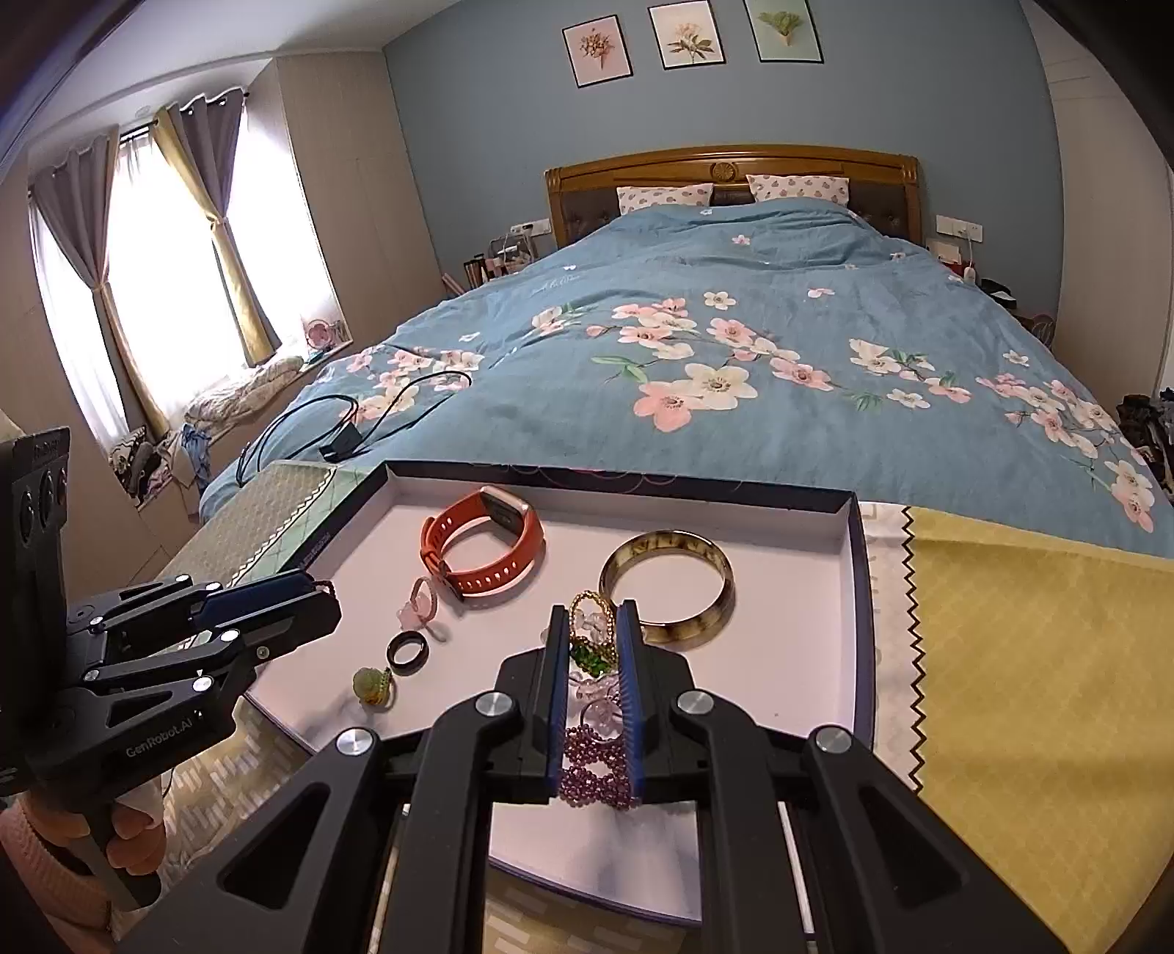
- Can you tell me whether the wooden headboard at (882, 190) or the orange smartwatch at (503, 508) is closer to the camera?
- the orange smartwatch
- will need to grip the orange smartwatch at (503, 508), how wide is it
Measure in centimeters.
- 6.4 centimeters
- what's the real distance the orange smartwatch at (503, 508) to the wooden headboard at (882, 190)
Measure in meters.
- 2.097 meters
